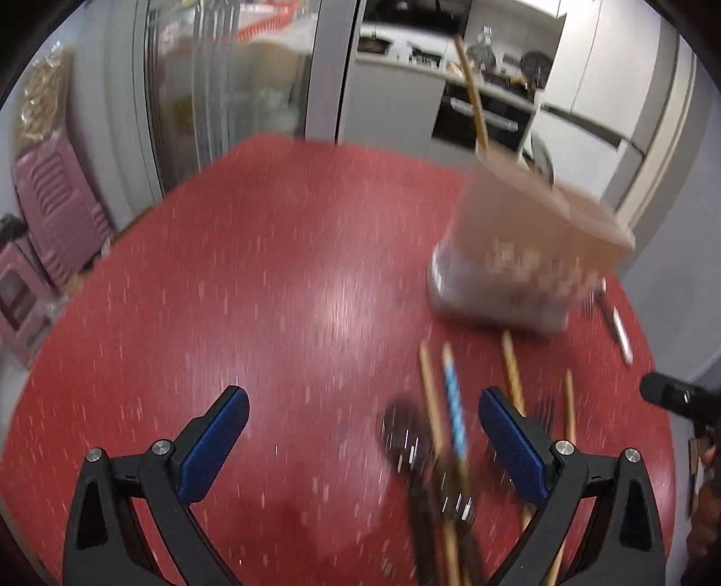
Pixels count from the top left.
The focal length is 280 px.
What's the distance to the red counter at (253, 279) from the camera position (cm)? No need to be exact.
23 centimetres
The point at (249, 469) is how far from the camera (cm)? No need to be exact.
14 centimetres
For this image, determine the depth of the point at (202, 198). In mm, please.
304 millimetres
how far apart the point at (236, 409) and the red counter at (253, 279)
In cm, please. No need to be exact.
16 centimetres
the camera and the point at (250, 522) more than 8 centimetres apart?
yes
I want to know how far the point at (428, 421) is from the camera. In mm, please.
173 millimetres
